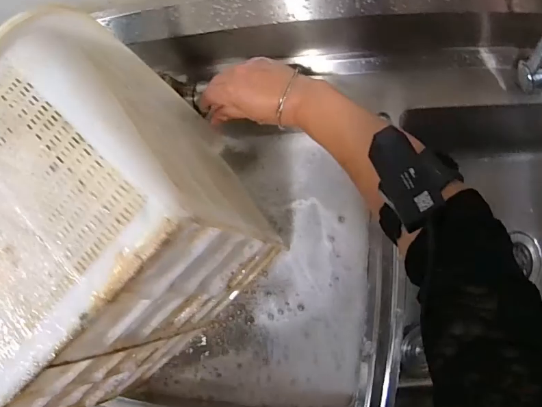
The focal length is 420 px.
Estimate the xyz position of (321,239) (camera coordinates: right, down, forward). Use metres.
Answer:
(0.079, 0.054, 0.645)

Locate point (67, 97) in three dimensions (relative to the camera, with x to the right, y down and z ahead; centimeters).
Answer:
(-13.8, -7.2, 25.9)

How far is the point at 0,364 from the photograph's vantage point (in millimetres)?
254

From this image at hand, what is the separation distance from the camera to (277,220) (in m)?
0.66

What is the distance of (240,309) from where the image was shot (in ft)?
2.08

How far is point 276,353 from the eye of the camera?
0.61 metres

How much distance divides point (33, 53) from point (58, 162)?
9.3 cm

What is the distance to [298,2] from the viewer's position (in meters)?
0.47

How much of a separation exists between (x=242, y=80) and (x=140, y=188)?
0.22 m

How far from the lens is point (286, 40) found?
2.082 feet

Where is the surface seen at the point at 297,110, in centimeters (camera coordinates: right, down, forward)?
(2.8, -9.1, 41.6)

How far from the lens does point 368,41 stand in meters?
0.67

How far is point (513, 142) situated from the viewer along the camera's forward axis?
77.6cm

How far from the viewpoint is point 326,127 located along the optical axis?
38.4 cm
